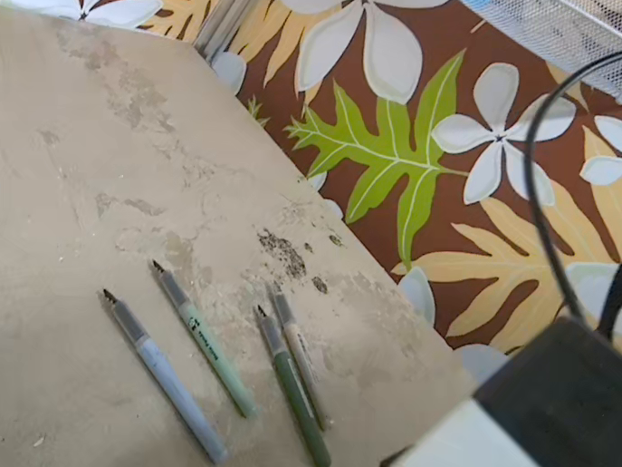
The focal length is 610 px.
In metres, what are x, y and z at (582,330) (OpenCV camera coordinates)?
(0.049, 0.016, 0.123)

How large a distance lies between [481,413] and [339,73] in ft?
2.320

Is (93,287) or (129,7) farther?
(129,7)

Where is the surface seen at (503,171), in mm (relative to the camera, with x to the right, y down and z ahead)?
(206, -67, 705)

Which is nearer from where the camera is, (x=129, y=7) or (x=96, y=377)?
(x=96, y=377)

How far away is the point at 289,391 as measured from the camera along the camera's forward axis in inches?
17.73

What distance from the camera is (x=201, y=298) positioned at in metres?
0.458

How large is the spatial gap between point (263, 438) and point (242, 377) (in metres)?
0.042

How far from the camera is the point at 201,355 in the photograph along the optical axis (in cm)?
41.9

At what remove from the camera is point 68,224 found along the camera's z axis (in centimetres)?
41.2

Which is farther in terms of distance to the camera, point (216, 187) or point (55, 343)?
point (216, 187)

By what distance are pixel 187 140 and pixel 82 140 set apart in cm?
13.6

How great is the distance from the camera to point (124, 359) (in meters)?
0.370

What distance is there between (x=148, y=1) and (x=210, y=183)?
298 mm

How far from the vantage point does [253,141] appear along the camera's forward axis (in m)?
0.715

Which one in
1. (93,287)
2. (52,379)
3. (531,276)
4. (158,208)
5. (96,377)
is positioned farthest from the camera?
(531,276)

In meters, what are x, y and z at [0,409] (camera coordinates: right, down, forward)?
(-0.157, 0.082, 0.296)

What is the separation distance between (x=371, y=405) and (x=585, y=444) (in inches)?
16.26

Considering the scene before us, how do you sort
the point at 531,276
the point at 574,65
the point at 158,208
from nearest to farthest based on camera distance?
the point at 158,208
the point at 574,65
the point at 531,276

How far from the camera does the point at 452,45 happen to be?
2.346ft

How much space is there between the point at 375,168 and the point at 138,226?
38.9 centimetres

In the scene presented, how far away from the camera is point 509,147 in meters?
0.699

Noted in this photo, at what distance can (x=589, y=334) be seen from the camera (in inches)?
4.84
